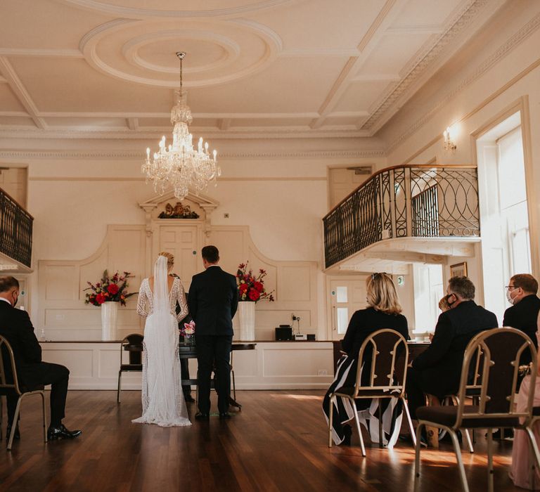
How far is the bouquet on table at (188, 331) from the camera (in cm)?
707.0
